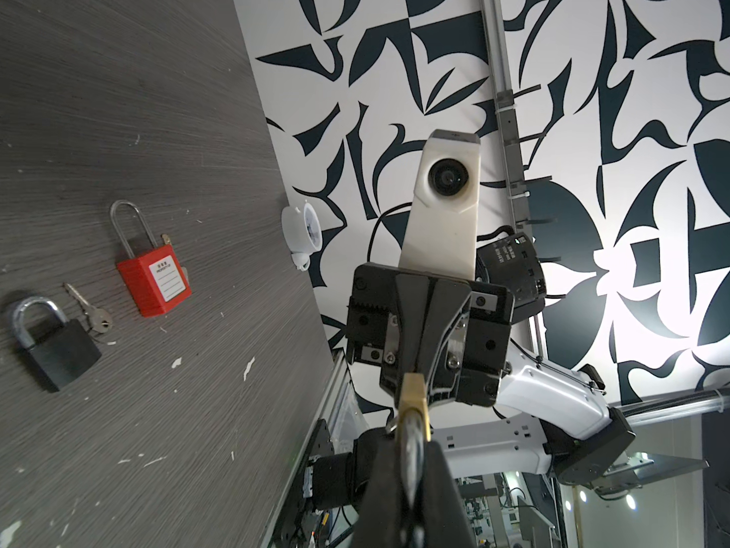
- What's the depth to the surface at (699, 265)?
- 637 millimetres
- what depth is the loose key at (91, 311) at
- 259 millimetres
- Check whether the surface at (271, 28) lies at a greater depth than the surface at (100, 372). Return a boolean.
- True
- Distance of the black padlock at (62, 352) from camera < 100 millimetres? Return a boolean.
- False
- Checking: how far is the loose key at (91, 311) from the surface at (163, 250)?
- 66 millimetres
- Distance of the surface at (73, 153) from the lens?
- 271 millimetres
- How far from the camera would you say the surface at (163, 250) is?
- 306 millimetres
